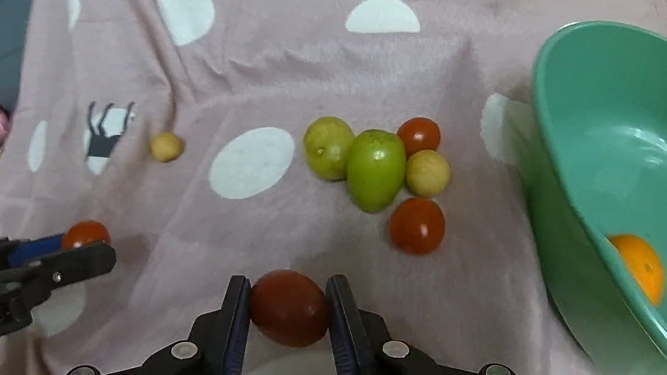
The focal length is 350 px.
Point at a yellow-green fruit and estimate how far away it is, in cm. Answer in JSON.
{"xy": [328, 148], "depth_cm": 19.7}
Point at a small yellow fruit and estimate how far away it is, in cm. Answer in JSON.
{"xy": [167, 148], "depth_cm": 28.0}
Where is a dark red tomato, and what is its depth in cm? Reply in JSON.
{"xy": [289, 308], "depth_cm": 10.5}
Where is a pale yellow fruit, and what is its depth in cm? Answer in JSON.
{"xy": [427, 173], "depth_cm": 17.1}
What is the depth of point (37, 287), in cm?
12.4
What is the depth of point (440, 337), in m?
0.126
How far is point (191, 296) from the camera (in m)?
0.194
